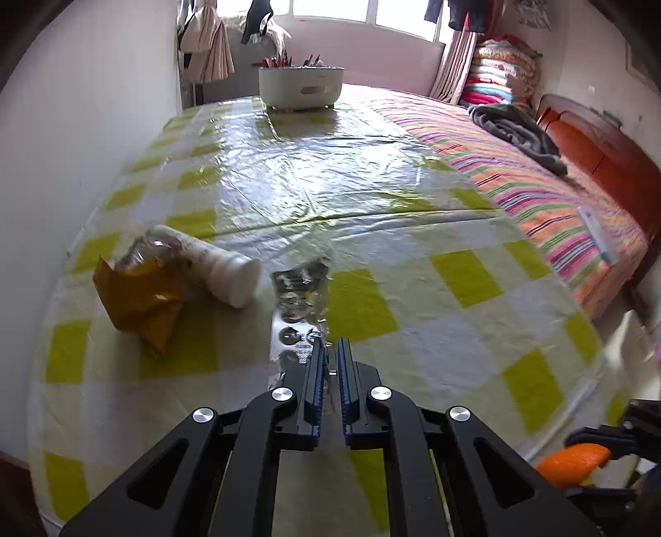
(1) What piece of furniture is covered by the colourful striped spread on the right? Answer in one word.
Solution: Bed
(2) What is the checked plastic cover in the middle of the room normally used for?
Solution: It is normally used to protect a table from spills and scratches.
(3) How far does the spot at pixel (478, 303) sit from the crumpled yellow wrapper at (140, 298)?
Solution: about 23.0 centimetres
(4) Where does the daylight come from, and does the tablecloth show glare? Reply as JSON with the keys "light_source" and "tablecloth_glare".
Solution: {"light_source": "window", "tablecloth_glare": true}
